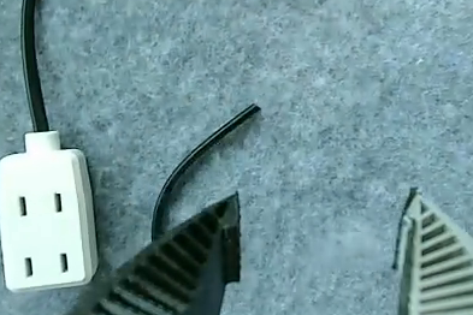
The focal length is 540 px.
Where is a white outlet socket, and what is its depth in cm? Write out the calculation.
Position in the image: (47, 221)
Edges: (38, 132), (52, 288)
Apparent size = √((52 − 38)² + (288 − 132)²) = 157 px
Real size ≈ 5.6 cm
Depth = focal length × real size ÷ apparent size = 540 × 5.6 ÷ 157 = 19.3 cm
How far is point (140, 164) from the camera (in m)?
0.210
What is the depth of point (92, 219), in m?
0.205
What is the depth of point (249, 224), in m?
0.210
